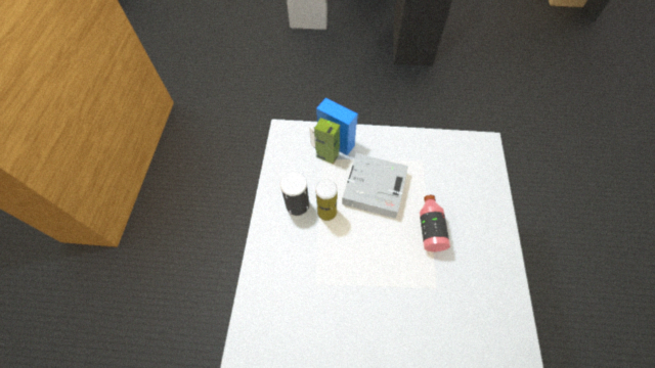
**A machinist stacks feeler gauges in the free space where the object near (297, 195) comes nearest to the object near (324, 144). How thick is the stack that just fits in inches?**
Around 5.0 inches.

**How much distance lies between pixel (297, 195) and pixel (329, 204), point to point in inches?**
Around 3.1 inches.

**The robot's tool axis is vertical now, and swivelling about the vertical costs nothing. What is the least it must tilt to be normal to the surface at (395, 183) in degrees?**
Around 0°.

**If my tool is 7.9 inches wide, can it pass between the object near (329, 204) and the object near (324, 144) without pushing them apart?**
No.

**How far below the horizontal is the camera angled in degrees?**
Around 60°.

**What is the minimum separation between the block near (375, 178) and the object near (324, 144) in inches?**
Around 2.0 inches.

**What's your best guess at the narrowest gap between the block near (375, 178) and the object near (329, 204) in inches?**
Around 0.8 inches.

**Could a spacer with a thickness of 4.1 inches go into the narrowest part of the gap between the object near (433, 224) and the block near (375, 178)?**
No.

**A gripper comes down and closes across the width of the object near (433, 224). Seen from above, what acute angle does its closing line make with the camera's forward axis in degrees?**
Around 90°.

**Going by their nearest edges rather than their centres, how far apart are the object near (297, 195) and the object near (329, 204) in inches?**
Around 0.9 inches.

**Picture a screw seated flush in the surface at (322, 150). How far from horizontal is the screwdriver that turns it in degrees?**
Around 0°.

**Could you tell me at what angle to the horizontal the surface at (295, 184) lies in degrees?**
Around 0°.

